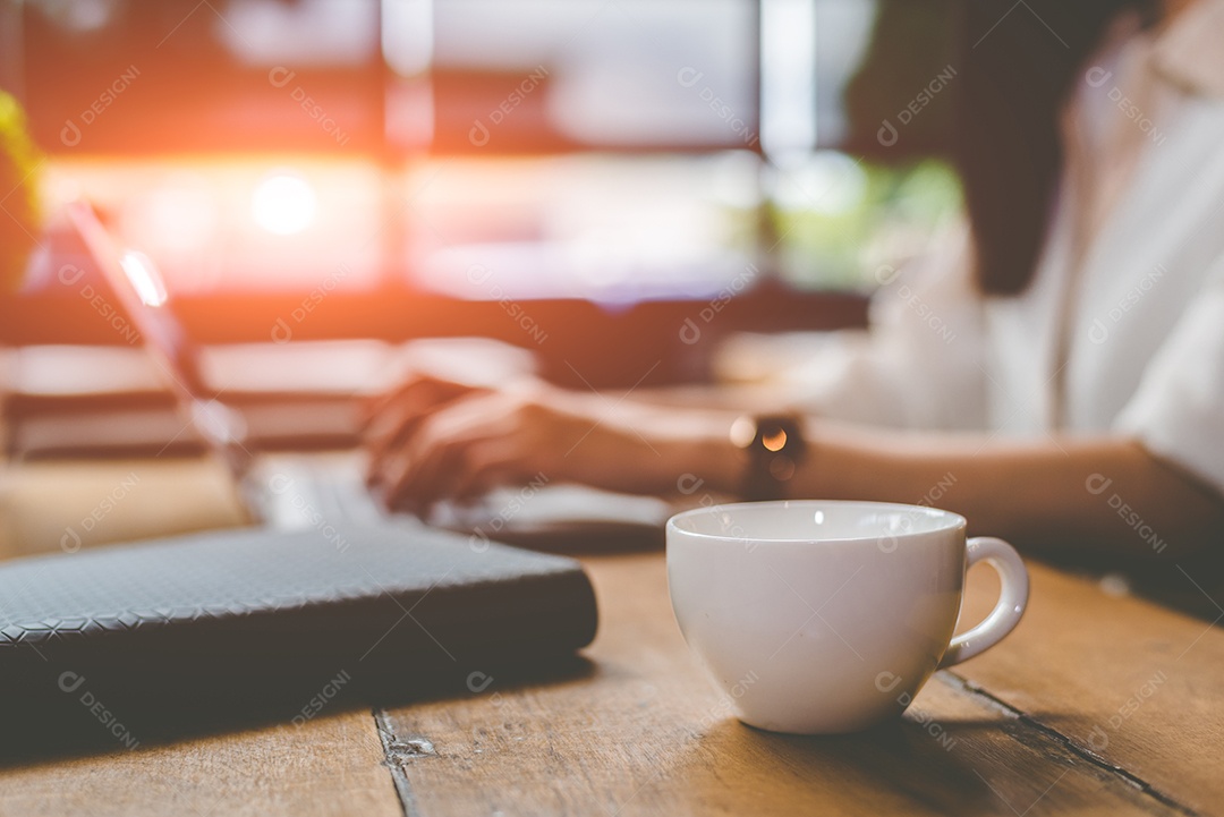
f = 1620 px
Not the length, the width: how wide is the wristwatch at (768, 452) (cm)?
My estimate is 3.8 centimetres.
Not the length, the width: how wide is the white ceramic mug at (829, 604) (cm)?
My estimate is 7.9 centimetres.
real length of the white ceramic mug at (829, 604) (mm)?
It comes to about 121 millimetres.
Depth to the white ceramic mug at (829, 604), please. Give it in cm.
Somewhere near 54.9 centimetres.
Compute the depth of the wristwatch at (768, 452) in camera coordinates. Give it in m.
0.839 metres, roughly.
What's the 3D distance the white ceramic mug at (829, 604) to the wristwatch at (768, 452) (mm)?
Just about 293 millimetres.
